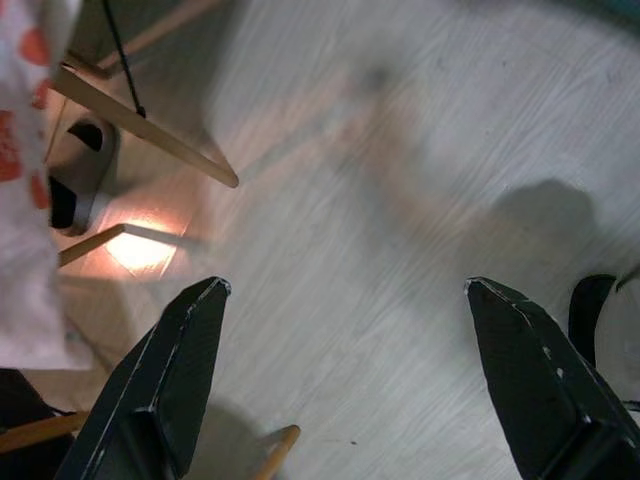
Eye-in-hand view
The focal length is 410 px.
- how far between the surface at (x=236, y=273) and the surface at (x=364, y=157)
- 308 mm
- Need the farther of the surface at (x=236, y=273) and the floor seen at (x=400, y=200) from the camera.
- the surface at (x=236, y=273)
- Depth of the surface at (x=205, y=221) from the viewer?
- 741 mm
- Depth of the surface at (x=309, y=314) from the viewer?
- 695 mm
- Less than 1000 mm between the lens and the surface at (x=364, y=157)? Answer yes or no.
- yes
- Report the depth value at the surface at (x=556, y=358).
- 75 mm
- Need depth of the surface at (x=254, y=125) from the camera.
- 673 mm
